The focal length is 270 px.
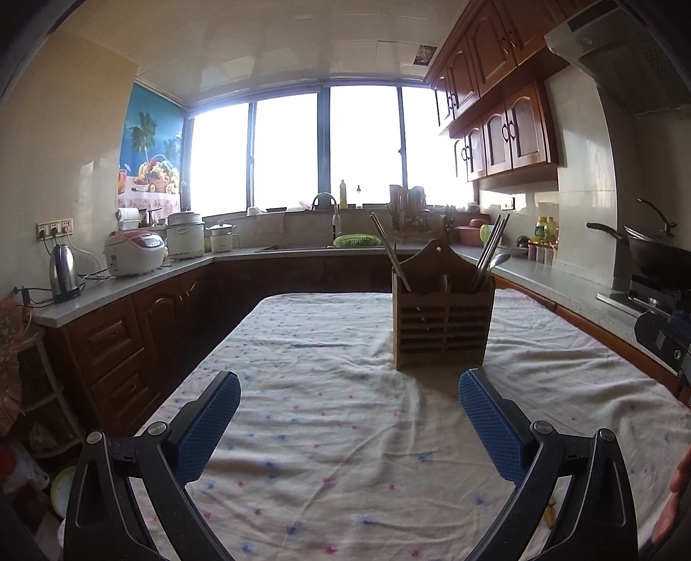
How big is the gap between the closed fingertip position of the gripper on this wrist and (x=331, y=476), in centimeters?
15.2

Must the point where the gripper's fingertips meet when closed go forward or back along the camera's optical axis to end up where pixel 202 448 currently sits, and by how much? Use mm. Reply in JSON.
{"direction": "back", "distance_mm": 63}

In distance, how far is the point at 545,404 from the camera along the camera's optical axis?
260 millimetres

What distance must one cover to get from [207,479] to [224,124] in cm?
266.3

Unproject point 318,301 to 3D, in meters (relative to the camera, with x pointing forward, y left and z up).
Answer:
(0.710, 0.081, -0.017)

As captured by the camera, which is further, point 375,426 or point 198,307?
point 198,307

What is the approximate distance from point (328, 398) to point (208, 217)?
7.633 ft

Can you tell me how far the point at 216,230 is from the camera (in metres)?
1.659

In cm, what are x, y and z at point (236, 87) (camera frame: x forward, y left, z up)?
(166.6, 99.4, 183.8)

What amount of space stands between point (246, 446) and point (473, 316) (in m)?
0.342

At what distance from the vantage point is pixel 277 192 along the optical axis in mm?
2045

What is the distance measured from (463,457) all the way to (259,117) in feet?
8.432

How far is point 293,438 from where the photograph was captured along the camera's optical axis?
0.253 meters

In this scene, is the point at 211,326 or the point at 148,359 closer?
the point at 148,359

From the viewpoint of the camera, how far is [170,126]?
1.619 meters

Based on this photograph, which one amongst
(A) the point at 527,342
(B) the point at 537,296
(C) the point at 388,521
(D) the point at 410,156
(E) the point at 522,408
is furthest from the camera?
(D) the point at 410,156

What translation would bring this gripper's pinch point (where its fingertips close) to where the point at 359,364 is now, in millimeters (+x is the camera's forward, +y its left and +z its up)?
(271, -16, -71)

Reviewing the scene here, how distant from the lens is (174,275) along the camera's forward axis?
1.107 meters

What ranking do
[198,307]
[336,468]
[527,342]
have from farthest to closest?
[198,307] → [527,342] → [336,468]

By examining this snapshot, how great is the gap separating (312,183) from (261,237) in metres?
0.593

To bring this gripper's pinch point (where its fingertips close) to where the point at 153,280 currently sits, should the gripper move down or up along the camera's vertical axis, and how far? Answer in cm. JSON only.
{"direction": "up", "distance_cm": 10.0}

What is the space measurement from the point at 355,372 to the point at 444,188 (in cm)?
195.4

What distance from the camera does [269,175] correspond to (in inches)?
79.49

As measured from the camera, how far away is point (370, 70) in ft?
5.268

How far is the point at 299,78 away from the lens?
5.547 feet

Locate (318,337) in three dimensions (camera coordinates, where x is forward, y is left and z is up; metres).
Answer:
(0.502, 0.057, -0.080)

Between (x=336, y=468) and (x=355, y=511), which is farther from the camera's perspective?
(x=336, y=468)
